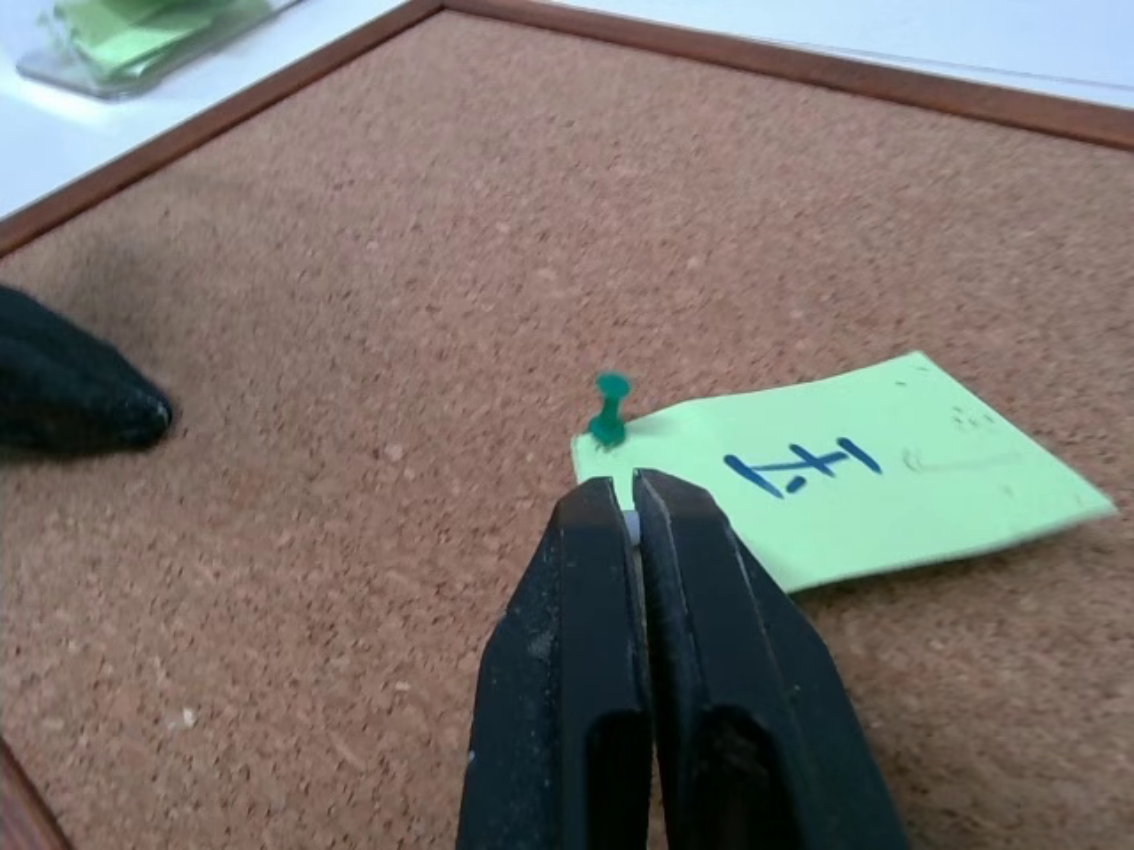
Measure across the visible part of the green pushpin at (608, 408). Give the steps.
Actual span ≈ 1.5 cm
Endpoints: (604, 446), (612, 372)
Apparent span = √((612 − 604)² + (446 − 372)²) = 74 px
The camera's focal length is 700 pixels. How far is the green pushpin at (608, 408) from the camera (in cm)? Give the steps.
Distance from the camera = focal length × actual span ÷ apparent span = 700 × 1.5 ÷ 74 = 14.2 cm
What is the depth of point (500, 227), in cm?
18.8
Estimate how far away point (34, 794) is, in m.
0.107
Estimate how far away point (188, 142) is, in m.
0.241
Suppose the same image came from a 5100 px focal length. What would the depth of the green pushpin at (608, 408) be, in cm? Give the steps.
Distance from the camera = focal length × actual span ÷ apparent span = 5100 × 1.5 ÷ 74 = 103.4 cm
